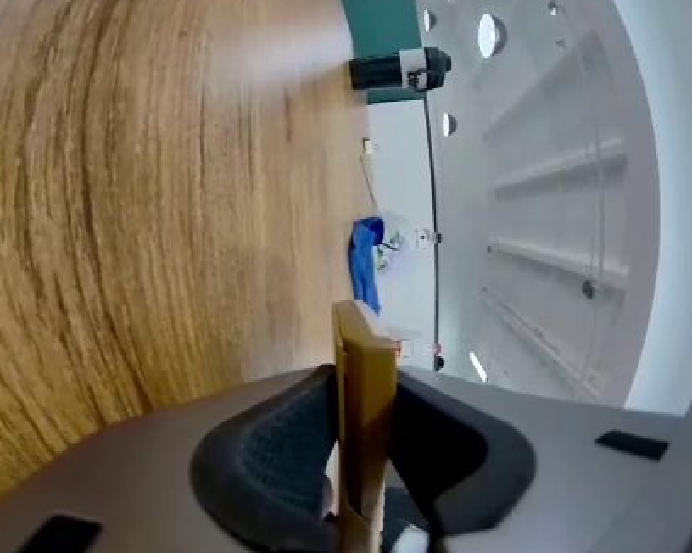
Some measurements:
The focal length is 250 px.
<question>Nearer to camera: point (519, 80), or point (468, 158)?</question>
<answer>Point (519, 80)</answer>
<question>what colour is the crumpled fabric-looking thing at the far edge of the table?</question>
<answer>bright blue</answer>
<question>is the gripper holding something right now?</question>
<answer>yes, there's an object held between its fingers.</answer>
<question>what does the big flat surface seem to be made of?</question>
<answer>wood, or something with a wood-grain finish</answer>
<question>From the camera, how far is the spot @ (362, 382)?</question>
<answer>3.3 inches</answer>
